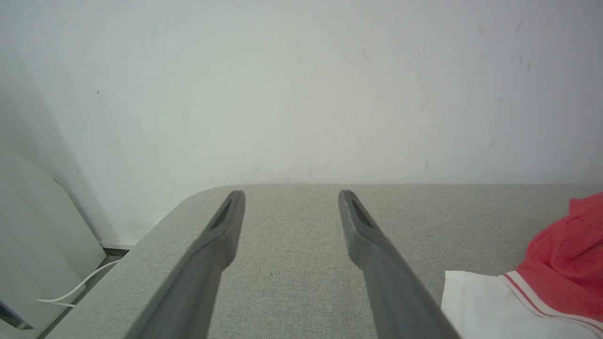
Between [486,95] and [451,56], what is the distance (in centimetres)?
11.1

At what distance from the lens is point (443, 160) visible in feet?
1.713

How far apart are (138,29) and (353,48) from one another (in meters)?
0.456

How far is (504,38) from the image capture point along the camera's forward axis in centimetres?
40.6

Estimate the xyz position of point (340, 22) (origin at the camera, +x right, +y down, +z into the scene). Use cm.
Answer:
(7.6, -26.8, 43.1)

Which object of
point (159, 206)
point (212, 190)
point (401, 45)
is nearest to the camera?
point (401, 45)

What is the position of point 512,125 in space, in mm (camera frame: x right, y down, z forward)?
(448, -80, 470)

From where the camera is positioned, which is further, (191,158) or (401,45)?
(191,158)

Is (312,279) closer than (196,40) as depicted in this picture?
Yes

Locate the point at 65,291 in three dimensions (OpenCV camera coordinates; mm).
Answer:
(-689, 375, 630)

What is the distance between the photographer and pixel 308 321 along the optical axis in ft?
0.673

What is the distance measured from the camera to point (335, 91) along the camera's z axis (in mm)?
487

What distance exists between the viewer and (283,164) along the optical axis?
58.2 cm

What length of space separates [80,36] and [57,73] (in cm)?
13.3

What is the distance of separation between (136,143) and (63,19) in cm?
31.8

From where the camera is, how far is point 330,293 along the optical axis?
0.227 m

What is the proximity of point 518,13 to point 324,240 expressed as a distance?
1.720ft

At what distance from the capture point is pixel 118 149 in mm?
627

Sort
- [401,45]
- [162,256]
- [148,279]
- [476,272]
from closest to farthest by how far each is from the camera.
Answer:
[476,272], [148,279], [162,256], [401,45]

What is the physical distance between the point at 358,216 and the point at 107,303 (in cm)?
33.6

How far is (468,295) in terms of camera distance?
0.665 feet

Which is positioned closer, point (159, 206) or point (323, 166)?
point (323, 166)

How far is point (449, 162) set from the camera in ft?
1.717
